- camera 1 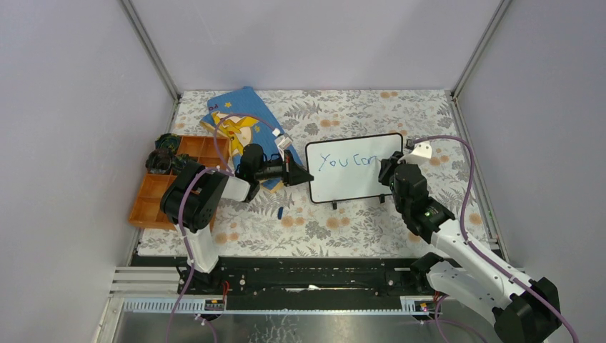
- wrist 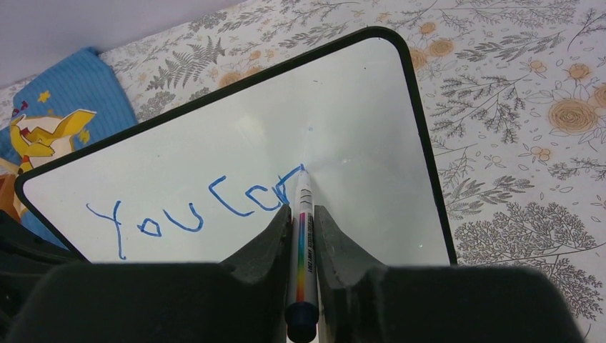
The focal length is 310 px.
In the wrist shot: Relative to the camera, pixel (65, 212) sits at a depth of 0.24 m.
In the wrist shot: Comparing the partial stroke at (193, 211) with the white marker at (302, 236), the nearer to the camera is the white marker.
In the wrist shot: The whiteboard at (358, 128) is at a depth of 0.20 m.
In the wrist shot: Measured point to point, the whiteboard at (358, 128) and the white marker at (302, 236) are 0.10 m apart.
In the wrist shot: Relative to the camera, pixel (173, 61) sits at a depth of 0.54 m.
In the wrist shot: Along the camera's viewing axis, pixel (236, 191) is 0.22 m out.
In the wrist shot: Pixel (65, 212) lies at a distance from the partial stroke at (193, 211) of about 0.11 m.
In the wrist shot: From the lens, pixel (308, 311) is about 0.08 m away.
